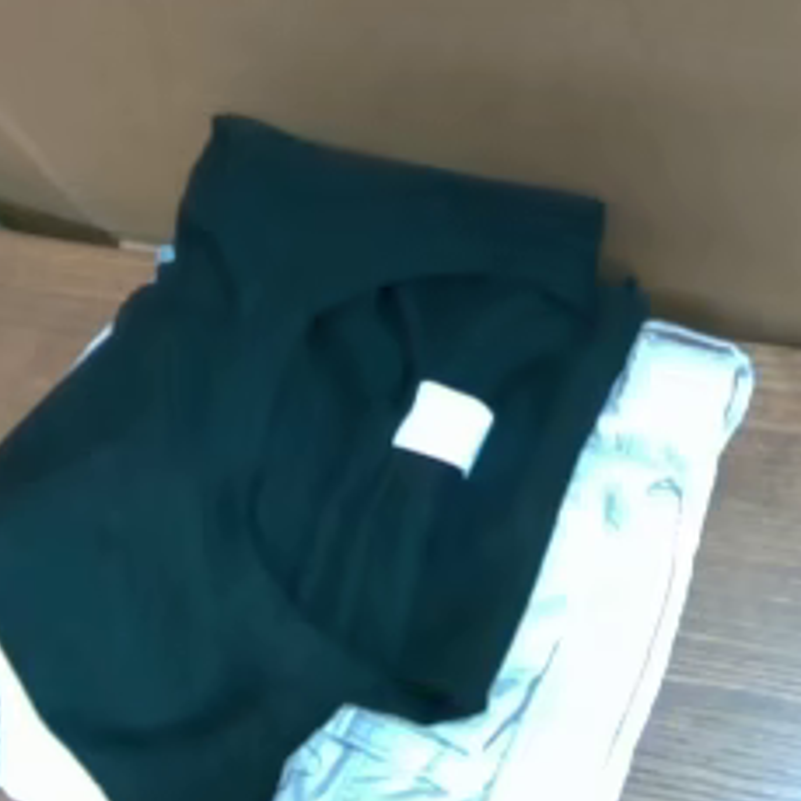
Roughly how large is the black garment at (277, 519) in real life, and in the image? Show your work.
Real span ≈ 26.1 cm
Edge pixels: (99, 781), (504, 186)
Apparent span = √((504 - 99)² + (781 - 186)²) = 720 px
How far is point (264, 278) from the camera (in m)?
0.429
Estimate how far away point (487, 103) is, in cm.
43.0
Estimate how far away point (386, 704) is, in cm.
37.2
